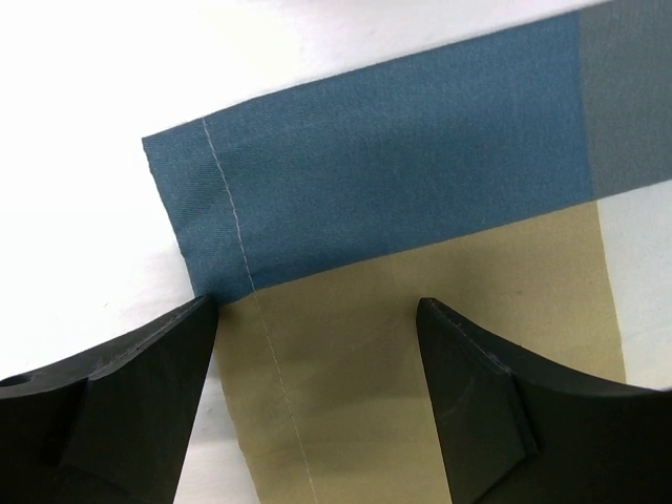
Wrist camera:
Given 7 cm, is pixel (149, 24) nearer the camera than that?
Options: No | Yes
No
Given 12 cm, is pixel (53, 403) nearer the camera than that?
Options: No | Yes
Yes
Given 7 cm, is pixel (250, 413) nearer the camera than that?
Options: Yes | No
No
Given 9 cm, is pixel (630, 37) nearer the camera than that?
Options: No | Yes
No
